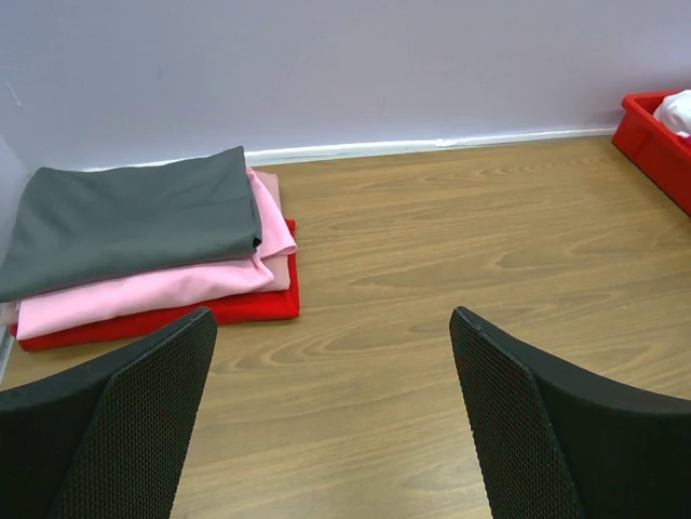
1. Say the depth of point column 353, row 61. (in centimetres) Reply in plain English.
Seen from the camera, point column 353, row 61 lies at a depth of 57.2 cm.
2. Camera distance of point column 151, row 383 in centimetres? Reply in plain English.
The camera is separated from point column 151, row 383 by 10.2 cm.
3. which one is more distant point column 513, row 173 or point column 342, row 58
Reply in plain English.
Depth comparison of point column 513, row 173 and point column 342, row 58: the farther is point column 513, row 173.
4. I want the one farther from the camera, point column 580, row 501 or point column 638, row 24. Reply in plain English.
When point column 580, row 501 and point column 638, row 24 are compared by camera distance, the farther is point column 638, row 24.
